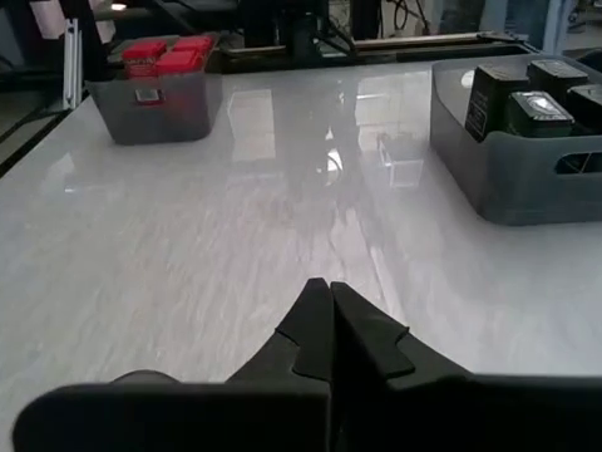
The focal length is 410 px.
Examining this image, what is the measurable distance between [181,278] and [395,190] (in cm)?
21.9

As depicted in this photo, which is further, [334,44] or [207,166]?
[334,44]

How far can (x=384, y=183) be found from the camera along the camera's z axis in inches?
16.31

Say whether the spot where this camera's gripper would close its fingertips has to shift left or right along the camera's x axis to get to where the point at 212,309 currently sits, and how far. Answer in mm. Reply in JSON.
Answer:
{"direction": "left", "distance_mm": 71}

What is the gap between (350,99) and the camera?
0.617 metres

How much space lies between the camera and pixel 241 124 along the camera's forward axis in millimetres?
557

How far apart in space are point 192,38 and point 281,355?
63.6cm

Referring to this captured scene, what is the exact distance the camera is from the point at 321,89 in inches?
26.06

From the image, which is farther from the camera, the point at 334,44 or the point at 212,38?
the point at 334,44

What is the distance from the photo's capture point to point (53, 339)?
270 mm

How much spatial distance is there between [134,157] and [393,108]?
13.98 inches

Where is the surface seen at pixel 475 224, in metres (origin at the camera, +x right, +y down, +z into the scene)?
(0.150, -0.002, 0.352)

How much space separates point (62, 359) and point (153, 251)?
11.2cm

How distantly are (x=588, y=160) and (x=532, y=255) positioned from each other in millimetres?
80

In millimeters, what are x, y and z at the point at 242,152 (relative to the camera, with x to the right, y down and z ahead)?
(-70, -88, 488)

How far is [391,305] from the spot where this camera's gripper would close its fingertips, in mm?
184

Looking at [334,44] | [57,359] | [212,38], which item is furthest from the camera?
[334,44]

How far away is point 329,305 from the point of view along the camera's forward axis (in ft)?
0.290

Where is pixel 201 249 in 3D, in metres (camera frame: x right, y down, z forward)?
(-0.085, 0.020, 0.343)

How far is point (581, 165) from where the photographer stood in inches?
12.06

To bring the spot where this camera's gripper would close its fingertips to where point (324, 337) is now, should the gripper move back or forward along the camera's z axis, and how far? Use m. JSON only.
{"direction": "back", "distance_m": 0.037}

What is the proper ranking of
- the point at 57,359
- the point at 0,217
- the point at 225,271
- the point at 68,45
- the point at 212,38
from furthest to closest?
1. the point at 68,45
2. the point at 212,38
3. the point at 0,217
4. the point at 225,271
5. the point at 57,359

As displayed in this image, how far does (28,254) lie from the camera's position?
34.9 cm

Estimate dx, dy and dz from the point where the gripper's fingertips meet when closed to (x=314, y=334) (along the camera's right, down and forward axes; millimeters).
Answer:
(-5, 1, -36)

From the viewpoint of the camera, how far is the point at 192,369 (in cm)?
24.7

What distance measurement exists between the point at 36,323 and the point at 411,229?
0.981ft
